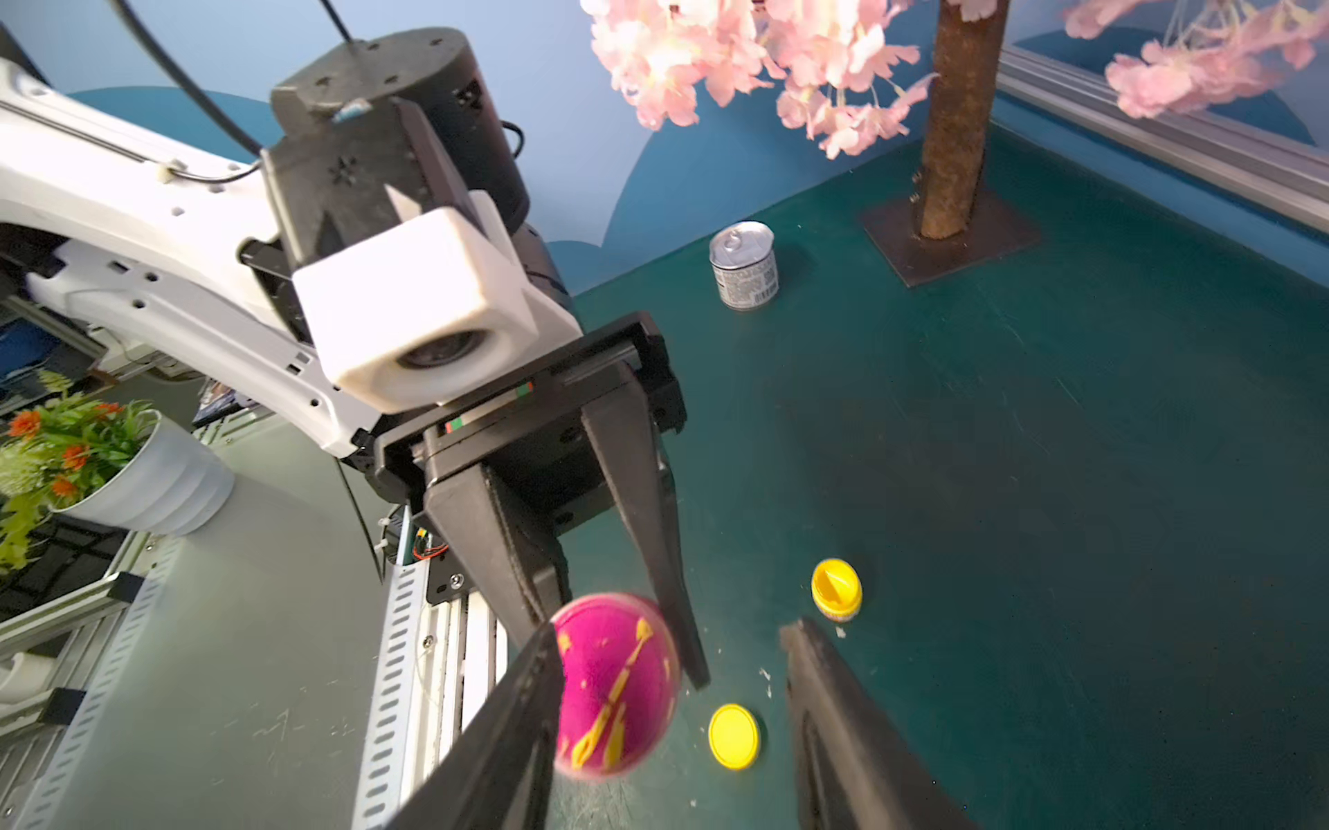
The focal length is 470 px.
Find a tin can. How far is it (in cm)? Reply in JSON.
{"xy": [745, 243], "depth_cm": 54.1}
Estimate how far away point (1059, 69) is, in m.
0.505
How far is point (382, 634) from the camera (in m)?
0.449
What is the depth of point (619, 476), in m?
0.143
